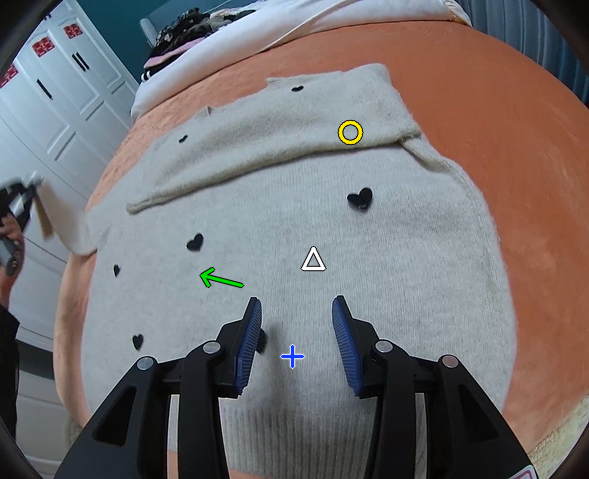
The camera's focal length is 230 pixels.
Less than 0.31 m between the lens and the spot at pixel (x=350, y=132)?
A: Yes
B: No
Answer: A: Yes
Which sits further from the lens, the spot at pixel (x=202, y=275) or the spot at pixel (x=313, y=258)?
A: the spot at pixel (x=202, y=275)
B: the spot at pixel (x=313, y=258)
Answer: A: the spot at pixel (x=202, y=275)
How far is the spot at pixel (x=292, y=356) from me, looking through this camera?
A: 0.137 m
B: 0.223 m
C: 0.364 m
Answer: A: 0.137 m
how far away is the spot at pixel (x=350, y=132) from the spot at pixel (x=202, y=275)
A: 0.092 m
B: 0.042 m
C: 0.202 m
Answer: C: 0.202 m
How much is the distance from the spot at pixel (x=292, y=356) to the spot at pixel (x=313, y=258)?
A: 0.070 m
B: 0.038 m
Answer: A: 0.070 m
